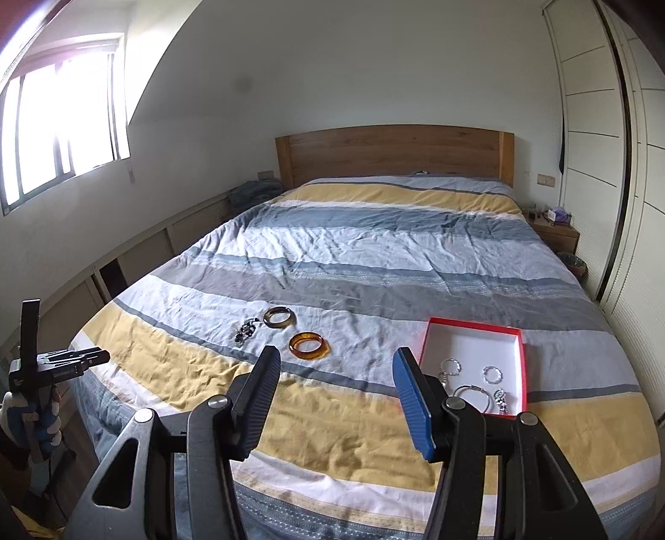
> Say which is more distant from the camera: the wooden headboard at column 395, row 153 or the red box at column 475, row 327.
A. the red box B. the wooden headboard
B.
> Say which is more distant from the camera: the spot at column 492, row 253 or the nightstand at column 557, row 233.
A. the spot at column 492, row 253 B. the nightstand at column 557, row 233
B.
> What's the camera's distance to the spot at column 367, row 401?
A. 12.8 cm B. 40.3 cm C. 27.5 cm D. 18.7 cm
B.
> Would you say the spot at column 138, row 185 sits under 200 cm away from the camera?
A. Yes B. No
A.
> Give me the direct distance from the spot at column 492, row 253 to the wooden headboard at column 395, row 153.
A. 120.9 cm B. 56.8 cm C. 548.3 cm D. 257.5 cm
A.
